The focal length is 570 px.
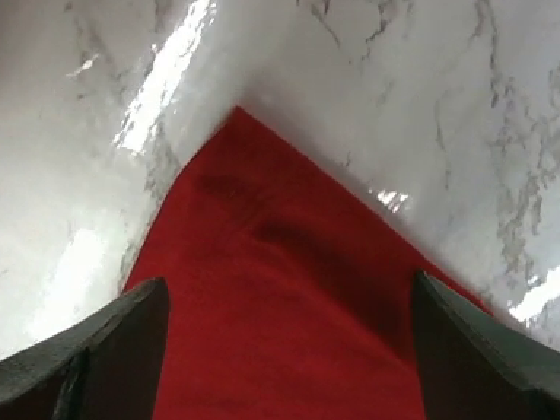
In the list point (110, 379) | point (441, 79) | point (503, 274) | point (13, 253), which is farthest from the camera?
point (13, 253)

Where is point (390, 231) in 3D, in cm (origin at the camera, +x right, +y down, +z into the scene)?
(3.0, 0.6, 15.3)

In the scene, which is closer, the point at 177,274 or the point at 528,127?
the point at 528,127

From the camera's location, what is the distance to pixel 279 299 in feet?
0.547

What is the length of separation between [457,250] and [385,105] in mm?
46

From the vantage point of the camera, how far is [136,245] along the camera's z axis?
0.169 m

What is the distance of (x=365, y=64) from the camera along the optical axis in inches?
5.17

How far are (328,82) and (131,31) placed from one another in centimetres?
4.8

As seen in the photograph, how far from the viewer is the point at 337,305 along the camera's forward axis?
0.540 feet

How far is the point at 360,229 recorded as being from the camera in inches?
6.07

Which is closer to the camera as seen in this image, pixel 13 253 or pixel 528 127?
pixel 528 127

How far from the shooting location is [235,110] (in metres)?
0.142

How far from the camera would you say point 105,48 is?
0.454 ft

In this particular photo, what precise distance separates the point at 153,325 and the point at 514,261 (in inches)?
3.78

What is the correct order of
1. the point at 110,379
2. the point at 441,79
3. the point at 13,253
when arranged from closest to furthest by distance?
the point at 110,379 < the point at 441,79 < the point at 13,253

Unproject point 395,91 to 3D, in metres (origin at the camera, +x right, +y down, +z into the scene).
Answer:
(0.027, -0.028, 0.134)

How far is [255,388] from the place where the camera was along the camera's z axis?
18.8 cm

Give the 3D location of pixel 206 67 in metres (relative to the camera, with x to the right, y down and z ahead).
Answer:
(-0.017, -0.034, 0.137)

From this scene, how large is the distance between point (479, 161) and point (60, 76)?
0.106 metres

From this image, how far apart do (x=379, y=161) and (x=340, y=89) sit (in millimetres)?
21

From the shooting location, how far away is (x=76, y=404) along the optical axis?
0.289 ft

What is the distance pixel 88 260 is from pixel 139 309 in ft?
0.195
